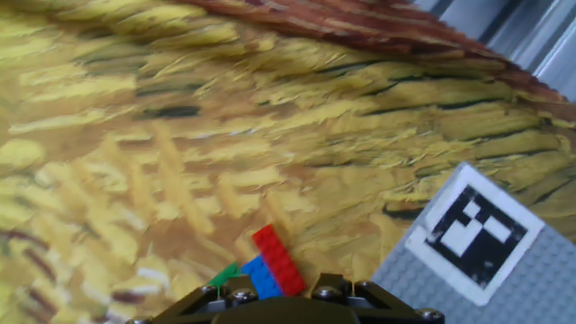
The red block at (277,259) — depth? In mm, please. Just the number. 294
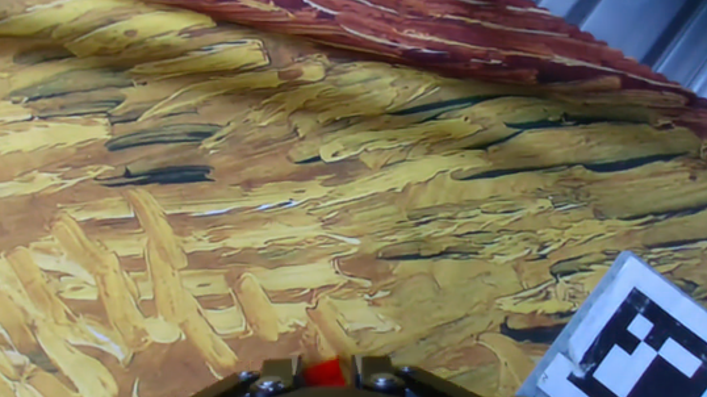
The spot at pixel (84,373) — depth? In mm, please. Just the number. 265
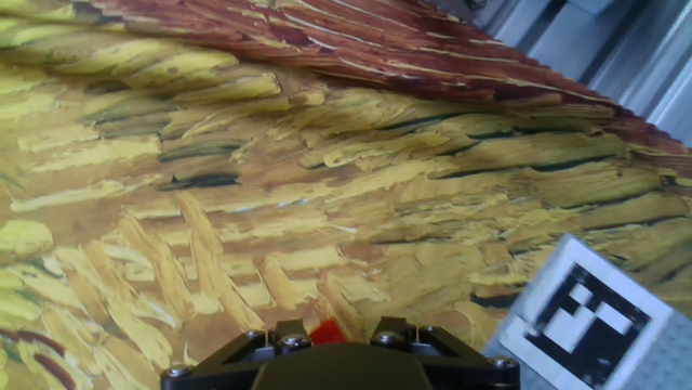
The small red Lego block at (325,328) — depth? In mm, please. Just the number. 272
